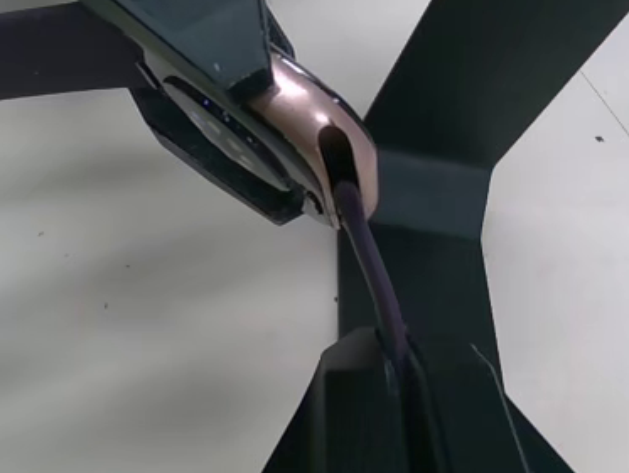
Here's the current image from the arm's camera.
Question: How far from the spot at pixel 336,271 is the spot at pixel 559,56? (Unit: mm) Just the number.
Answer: 100

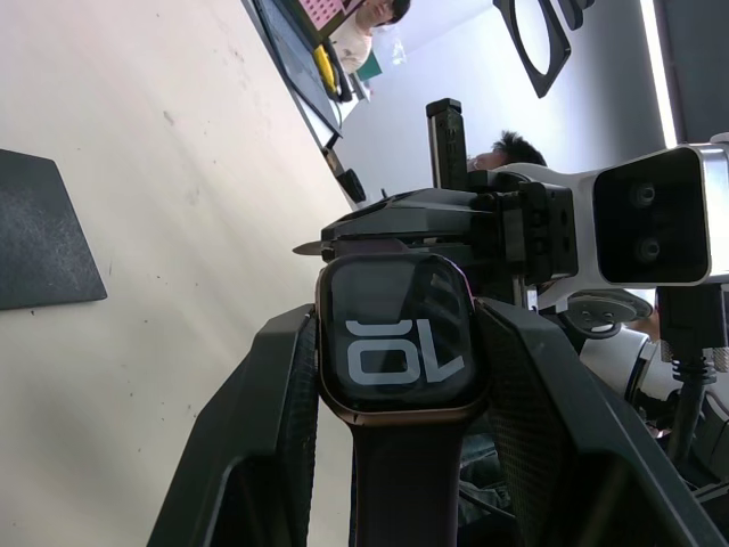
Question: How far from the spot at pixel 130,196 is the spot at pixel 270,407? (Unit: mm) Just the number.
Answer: 196

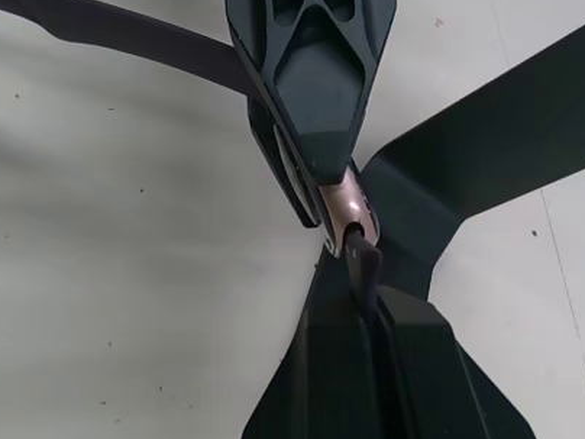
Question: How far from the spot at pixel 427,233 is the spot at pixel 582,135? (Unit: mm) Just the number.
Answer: 85

